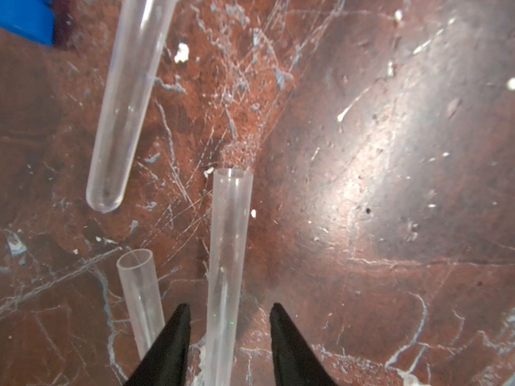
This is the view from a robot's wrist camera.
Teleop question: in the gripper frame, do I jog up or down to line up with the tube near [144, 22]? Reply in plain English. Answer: It's up in the gripper's frame.
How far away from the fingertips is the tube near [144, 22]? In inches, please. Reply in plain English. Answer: roughly 4.4 inches
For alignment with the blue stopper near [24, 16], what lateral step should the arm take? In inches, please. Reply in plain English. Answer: 2.6 inches left, approximately.
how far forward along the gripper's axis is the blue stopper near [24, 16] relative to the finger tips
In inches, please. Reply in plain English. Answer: 0.9 inches.
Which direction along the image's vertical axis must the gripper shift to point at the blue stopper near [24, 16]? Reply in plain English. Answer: Direction: up.
